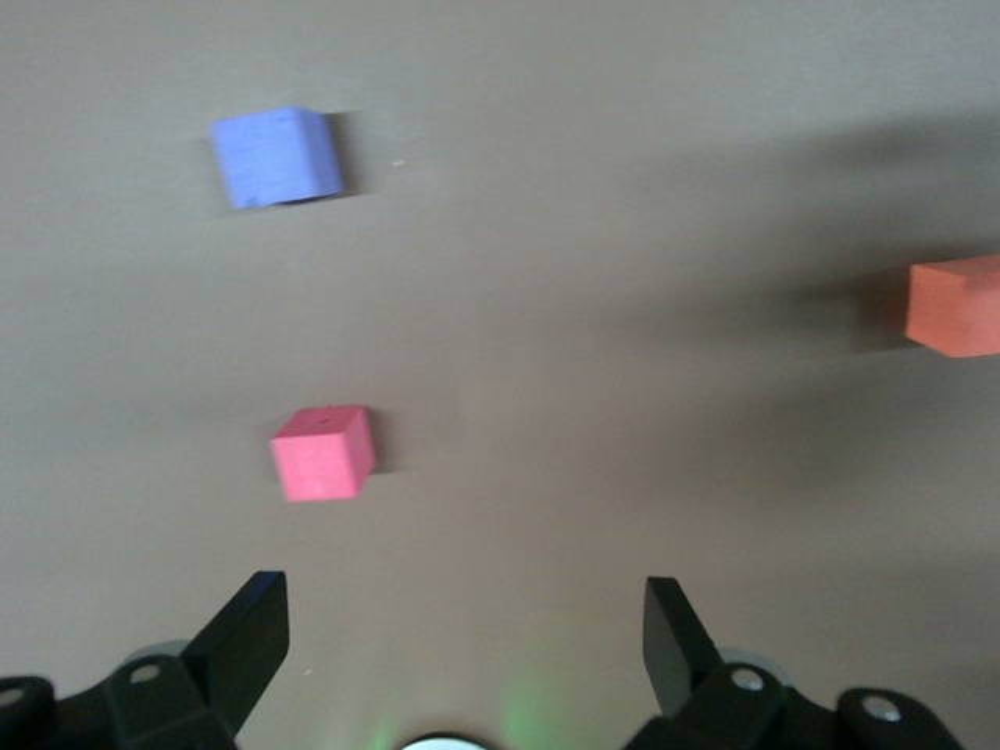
Question: How far does the camera sit from the orange block?
Answer: 43.2 cm

Question: Which direction and how far sideways to align the fingertips with the orange block?
Answer: 33.3 cm right

Question: vertical offset of the orange block from the tool axis in the gripper's frame?
Answer: 8.3 cm up

